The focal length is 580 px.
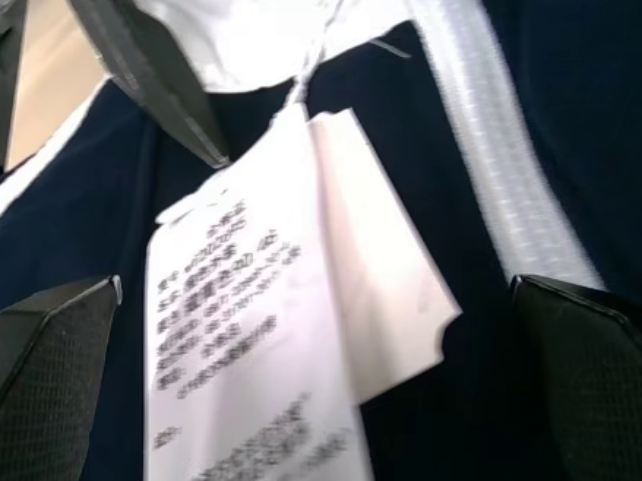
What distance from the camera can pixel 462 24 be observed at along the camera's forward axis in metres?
0.133

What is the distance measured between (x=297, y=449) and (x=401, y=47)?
0.095 metres

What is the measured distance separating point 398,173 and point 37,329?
8.0 cm

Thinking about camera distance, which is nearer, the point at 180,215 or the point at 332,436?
the point at 332,436

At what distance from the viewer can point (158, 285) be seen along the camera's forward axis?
0.139 meters

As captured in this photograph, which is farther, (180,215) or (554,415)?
(180,215)

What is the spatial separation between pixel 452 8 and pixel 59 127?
0.536ft

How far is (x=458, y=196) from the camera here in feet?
0.378

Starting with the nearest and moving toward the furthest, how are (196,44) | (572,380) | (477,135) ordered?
(572,380)
(477,135)
(196,44)

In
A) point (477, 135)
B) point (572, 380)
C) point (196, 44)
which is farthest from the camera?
point (196, 44)

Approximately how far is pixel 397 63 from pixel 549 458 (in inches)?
3.60

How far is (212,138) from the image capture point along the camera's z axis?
0.472 feet

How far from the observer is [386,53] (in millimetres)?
143

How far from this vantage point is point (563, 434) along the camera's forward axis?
8.6cm

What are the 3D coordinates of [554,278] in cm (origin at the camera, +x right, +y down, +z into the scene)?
(3.9, 0.6, 10.0)

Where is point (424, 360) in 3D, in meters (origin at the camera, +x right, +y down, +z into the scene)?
(0.018, 0.021, 0.101)

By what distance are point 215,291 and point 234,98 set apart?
70mm

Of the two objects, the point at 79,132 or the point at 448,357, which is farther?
the point at 79,132

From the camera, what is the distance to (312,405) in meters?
0.101

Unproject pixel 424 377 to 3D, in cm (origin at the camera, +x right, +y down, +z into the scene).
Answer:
(1.7, 2.3, 10.0)

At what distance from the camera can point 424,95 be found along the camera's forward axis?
0.131m

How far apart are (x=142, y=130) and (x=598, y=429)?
149 mm

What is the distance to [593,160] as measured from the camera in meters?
0.104
